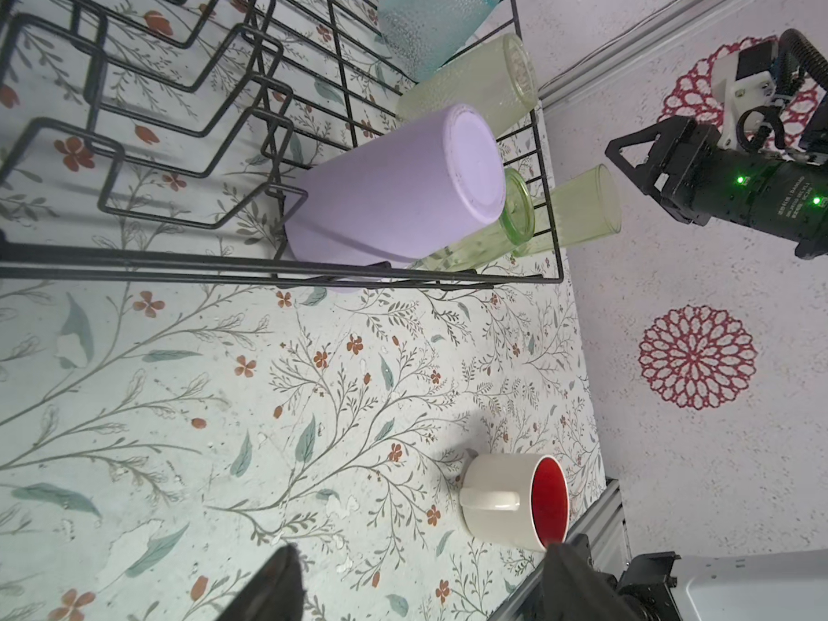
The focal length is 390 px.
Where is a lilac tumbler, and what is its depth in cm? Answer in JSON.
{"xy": [397, 198], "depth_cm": 21.1}
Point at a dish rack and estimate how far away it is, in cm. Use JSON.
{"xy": [85, 25], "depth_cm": 21.7}
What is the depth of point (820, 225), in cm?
31.3
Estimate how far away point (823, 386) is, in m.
0.576
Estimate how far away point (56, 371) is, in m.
0.188
